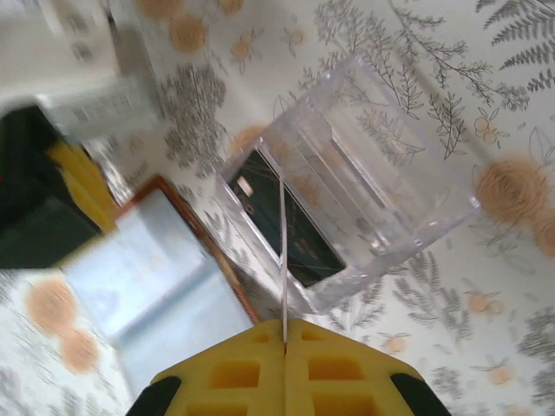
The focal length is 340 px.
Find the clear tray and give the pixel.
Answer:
[407, 165]

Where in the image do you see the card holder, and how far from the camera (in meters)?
[155,268], 0.234 meters

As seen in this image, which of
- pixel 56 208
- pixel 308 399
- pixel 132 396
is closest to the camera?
pixel 308 399

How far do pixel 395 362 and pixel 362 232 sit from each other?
0.168m

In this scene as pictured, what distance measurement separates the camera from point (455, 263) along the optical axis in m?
0.224

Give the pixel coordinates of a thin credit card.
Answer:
[283,260]

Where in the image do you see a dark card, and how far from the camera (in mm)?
[307, 251], 199 mm

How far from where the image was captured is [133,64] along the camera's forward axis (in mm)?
126

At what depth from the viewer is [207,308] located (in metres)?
0.226

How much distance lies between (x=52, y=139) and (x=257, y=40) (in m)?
0.154

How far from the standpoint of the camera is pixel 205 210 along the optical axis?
245mm

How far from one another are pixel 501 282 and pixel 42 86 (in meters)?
0.268

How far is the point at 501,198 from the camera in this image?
22.3 cm

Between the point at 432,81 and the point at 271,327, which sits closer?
the point at 271,327

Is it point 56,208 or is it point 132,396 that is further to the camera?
point 132,396

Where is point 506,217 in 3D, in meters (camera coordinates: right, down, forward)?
(0.150, 0.006, 0.222)

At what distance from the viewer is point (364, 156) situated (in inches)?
9.20

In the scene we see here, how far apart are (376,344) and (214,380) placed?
0.187 meters

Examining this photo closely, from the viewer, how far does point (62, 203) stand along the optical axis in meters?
0.145

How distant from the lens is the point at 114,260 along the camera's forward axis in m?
0.239

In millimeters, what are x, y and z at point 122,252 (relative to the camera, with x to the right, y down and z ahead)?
(-112, 32, 239)
